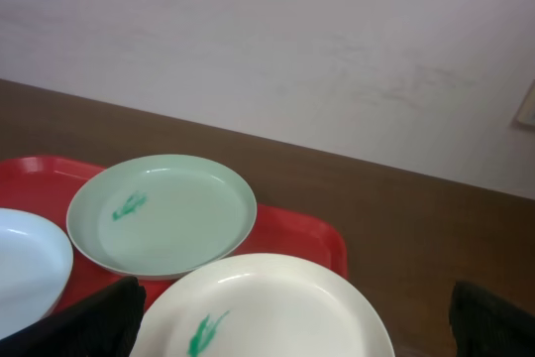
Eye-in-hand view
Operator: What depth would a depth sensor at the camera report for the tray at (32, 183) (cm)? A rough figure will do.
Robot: 37 cm.
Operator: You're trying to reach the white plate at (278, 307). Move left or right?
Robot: Left.
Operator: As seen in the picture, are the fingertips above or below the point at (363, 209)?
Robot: Below.
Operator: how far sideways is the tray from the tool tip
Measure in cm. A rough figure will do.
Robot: 31 cm to the left.
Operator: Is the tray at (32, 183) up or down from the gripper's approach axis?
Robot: Down.
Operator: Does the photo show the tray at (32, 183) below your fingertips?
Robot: No.
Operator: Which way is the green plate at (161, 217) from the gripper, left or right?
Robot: Left.
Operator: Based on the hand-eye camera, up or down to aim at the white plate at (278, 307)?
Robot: Down.
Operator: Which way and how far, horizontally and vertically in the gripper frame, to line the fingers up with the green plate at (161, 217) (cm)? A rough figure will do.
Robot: 15 cm to the left / 12 cm down.
